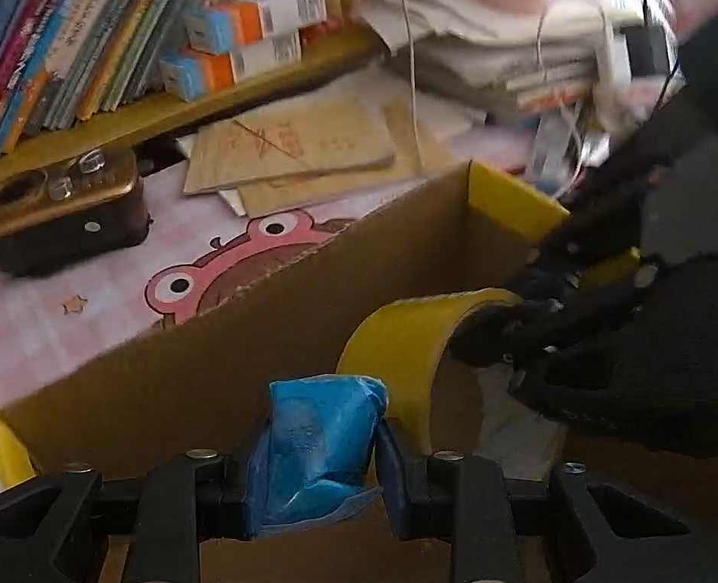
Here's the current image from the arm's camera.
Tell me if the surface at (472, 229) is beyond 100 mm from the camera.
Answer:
Yes
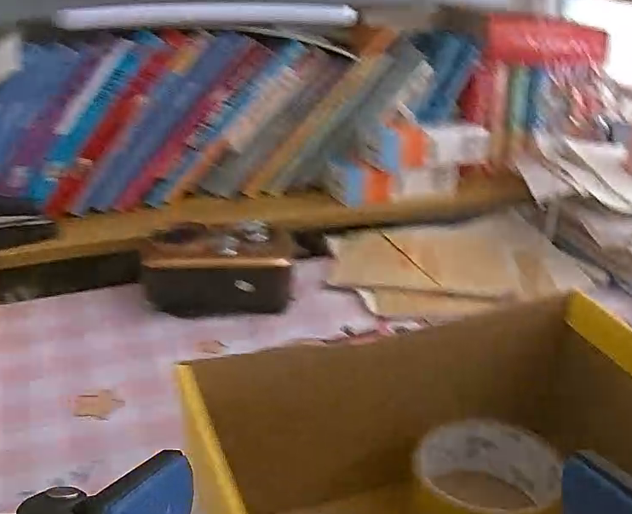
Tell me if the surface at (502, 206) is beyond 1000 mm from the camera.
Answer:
No
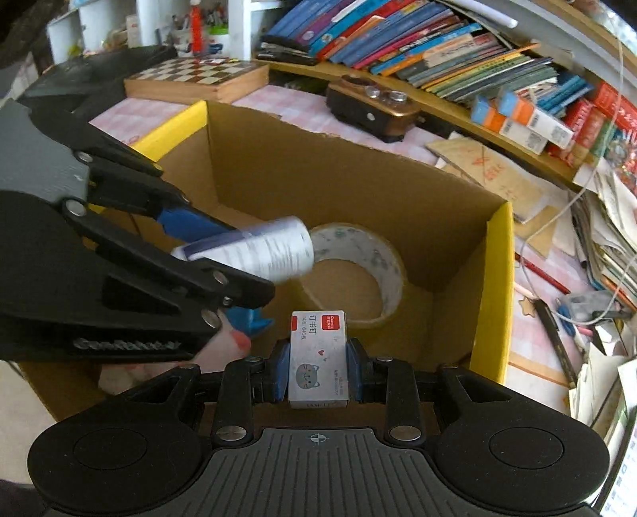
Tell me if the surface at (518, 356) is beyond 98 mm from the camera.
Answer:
Yes
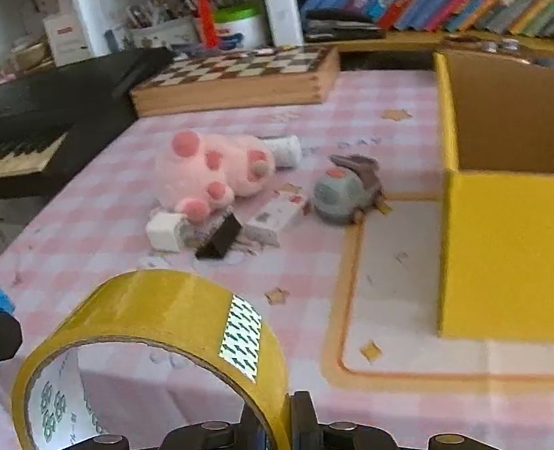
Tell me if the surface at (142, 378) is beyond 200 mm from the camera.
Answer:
Yes
